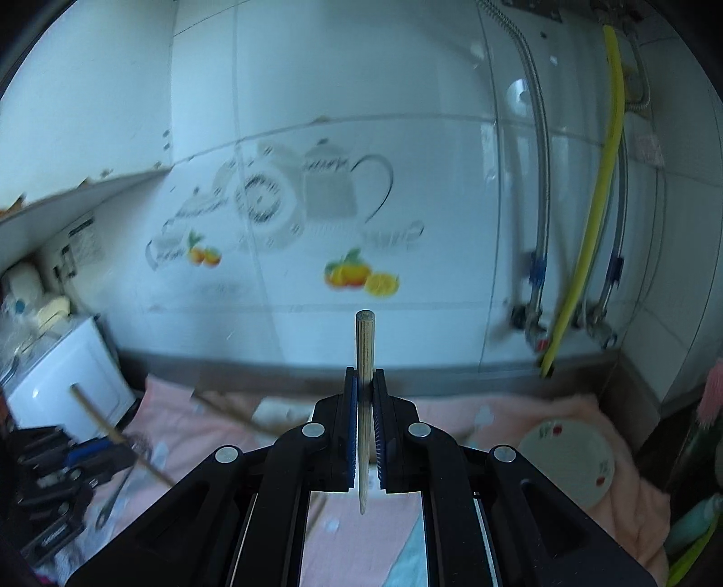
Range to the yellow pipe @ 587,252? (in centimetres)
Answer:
Roughly 26.8 centimetres
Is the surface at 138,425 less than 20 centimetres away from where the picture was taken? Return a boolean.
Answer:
False
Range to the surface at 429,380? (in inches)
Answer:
Roughly 16.1 inches
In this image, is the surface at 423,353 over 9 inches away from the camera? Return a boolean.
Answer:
True
